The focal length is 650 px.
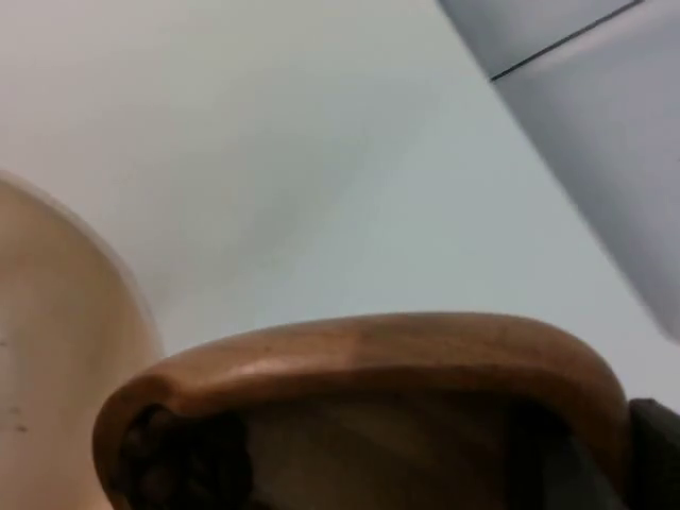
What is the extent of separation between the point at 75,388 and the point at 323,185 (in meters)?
0.187

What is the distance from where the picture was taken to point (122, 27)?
36.6 centimetres

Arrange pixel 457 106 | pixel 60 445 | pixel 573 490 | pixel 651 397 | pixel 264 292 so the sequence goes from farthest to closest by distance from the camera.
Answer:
pixel 651 397 → pixel 457 106 → pixel 264 292 → pixel 60 445 → pixel 573 490

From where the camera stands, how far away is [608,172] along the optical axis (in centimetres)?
51.0

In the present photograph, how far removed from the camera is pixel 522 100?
51.8 centimetres

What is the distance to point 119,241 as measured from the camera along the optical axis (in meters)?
0.351

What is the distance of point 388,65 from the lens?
44.6cm

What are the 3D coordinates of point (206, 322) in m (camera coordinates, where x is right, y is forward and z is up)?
(-0.075, 0.367, -0.028)

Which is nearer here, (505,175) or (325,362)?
(325,362)

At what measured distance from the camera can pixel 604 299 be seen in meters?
0.509

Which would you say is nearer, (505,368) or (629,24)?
(505,368)

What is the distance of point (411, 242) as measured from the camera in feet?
1.430

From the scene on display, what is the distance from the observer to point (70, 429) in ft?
1.057

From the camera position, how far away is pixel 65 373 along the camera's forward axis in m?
0.324

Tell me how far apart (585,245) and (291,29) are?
0.907ft

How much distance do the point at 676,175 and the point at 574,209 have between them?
0.074 meters

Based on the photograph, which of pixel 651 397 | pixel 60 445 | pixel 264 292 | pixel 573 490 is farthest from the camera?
pixel 651 397

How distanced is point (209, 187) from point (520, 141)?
24.6cm

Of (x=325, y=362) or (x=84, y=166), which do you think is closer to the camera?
(x=325, y=362)

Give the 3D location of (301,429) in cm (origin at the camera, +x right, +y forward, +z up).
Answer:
(-0.7, 12.4, -3.0)

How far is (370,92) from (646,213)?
243 mm

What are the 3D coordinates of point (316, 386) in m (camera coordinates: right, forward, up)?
(-0.004, 0.109, -0.019)

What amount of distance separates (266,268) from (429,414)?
0.275m
